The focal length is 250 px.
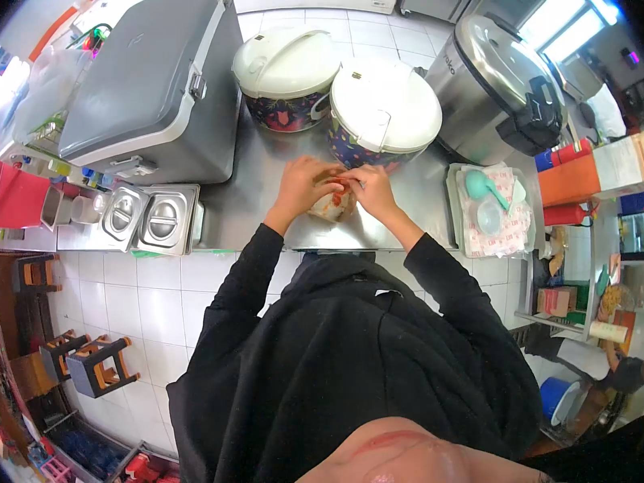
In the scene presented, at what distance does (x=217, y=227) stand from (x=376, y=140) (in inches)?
19.39

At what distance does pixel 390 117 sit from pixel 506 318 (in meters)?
1.98

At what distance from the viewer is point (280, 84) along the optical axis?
0.47m

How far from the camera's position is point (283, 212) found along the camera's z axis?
0.44 metres

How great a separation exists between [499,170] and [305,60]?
713mm

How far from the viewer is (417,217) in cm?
66.7

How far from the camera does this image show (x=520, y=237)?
661mm

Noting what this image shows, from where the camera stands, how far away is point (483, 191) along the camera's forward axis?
628 mm

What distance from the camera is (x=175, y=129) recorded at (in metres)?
0.30

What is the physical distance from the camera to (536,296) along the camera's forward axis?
4.411ft

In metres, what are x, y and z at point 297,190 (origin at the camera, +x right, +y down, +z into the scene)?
(-0.042, -0.089, 0.427)

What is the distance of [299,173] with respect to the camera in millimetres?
422

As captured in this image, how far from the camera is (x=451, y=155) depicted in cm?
66.8

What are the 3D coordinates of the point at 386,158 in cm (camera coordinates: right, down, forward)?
(14.3, -18.3, 51.1)

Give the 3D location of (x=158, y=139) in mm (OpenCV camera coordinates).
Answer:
(-248, -159, 295)

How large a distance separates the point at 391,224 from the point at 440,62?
488mm

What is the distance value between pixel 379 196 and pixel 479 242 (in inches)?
17.50

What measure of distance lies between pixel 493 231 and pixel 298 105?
0.65 metres
